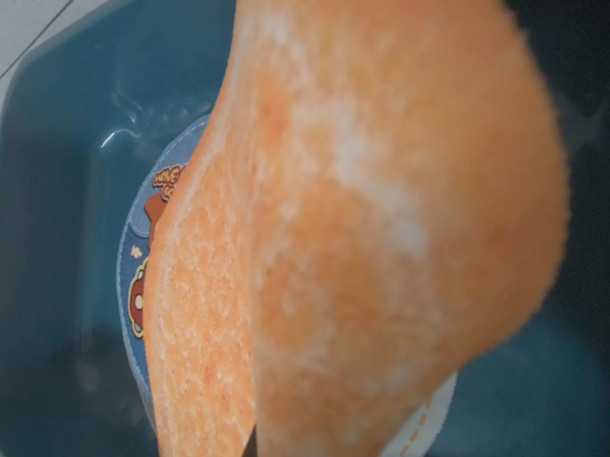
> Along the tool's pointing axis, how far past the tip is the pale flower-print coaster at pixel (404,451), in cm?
1.6 cm
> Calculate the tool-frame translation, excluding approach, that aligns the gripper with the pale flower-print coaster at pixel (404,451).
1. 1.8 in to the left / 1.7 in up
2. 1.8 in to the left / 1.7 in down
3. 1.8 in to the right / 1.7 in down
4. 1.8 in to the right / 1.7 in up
3
